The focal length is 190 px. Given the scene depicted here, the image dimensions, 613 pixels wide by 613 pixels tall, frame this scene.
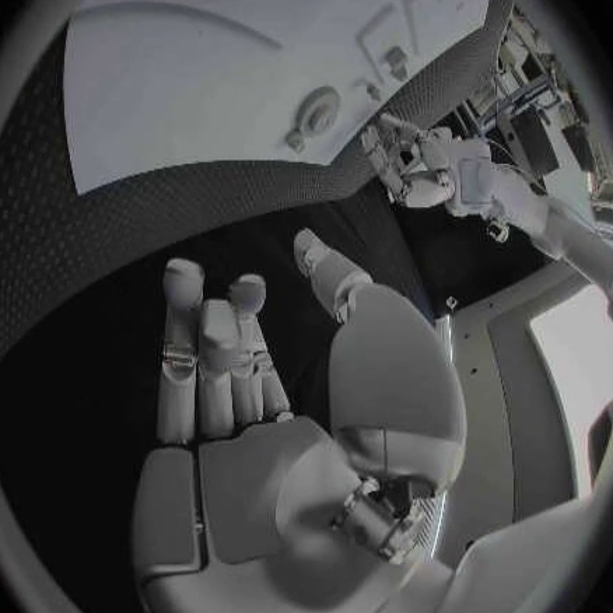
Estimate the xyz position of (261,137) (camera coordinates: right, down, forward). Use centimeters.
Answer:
(-5.0, -15.5, 17.7)

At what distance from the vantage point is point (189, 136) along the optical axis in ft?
0.38

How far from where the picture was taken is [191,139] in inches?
4.63

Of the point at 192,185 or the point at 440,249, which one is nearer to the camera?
the point at 192,185

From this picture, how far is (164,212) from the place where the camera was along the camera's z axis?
167 mm

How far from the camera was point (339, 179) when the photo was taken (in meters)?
0.47

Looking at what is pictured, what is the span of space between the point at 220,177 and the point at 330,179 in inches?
12.85

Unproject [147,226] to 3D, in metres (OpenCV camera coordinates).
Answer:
(-0.182, -0.076, 0.161)

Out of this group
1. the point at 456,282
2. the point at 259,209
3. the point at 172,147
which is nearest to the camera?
the point at 172,147

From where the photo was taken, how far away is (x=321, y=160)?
317 mm

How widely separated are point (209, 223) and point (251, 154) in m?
0.12

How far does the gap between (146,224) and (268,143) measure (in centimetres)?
16.4

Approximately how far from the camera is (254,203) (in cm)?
30.6

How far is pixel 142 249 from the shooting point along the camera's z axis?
18.1 centimetres

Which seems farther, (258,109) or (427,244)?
(427,244)

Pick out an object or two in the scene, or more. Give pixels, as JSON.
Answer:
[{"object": "board", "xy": [188, 73]}]

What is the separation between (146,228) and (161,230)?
0.03 m

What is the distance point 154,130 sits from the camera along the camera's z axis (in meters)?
0.09
